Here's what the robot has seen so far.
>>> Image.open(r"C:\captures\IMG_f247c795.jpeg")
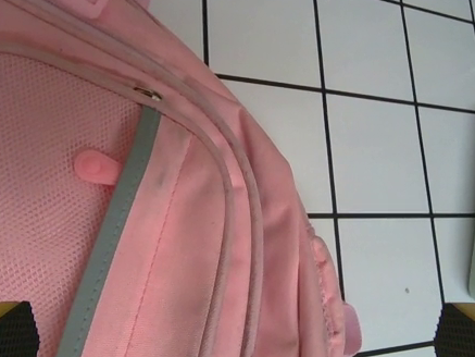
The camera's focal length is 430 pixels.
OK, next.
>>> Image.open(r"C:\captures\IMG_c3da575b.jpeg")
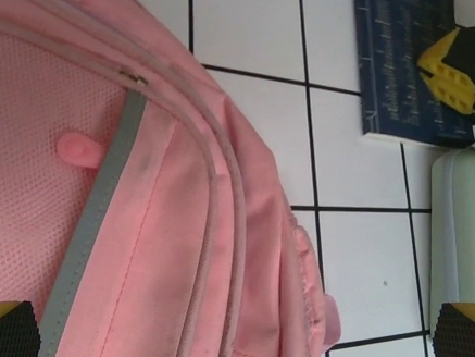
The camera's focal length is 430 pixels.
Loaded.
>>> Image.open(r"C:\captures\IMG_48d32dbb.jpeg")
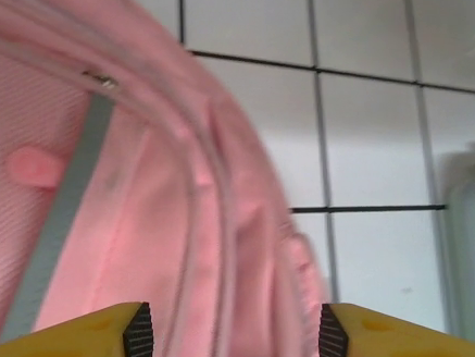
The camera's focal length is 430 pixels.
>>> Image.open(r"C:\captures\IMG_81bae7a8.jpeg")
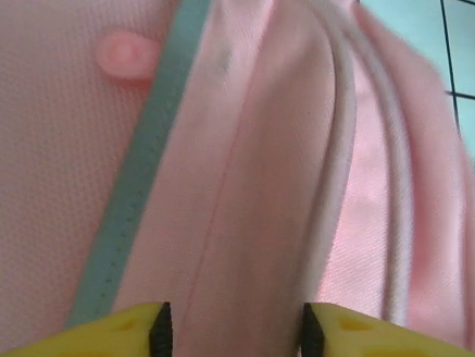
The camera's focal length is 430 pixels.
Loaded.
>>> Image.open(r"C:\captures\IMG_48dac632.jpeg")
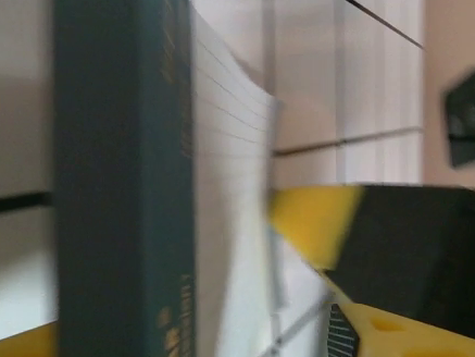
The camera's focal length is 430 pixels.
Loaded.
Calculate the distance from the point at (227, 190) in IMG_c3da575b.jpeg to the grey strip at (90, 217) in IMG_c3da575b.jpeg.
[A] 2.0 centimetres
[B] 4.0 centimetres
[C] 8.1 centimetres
C
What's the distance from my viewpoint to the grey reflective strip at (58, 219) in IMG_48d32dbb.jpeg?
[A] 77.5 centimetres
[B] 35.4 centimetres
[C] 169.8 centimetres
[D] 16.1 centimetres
D
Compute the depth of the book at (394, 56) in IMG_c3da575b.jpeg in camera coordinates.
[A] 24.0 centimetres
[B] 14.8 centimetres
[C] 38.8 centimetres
C
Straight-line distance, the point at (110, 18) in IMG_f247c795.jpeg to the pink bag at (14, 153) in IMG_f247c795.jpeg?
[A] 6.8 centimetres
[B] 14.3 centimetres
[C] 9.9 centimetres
C
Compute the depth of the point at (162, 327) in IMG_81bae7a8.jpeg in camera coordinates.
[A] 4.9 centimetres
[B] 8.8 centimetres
B
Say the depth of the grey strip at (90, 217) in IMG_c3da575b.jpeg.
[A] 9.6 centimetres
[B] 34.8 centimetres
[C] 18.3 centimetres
C
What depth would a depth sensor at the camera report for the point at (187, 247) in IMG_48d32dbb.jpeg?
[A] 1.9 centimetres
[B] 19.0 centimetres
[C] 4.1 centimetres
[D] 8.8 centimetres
B
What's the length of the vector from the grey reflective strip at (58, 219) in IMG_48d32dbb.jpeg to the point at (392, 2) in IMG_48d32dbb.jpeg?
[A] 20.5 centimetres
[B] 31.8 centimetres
B
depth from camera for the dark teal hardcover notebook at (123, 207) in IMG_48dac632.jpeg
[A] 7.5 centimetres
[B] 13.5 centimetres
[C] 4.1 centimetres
C
